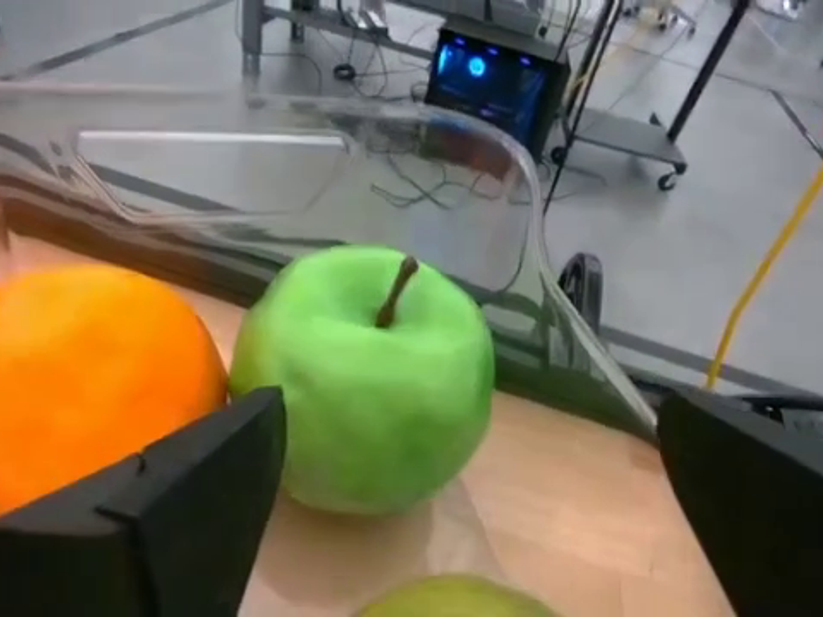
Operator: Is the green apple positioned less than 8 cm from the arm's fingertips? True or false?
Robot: true
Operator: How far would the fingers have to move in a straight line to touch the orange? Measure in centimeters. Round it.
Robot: 9 cm
